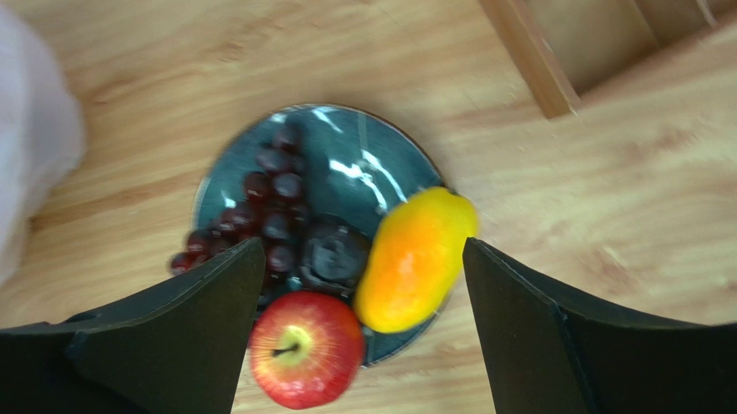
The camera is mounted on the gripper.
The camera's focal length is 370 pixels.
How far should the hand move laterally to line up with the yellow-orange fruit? 3.2 cm to the right
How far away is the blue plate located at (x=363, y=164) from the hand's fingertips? 15.0 cm
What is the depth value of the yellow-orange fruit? 23.5 cm
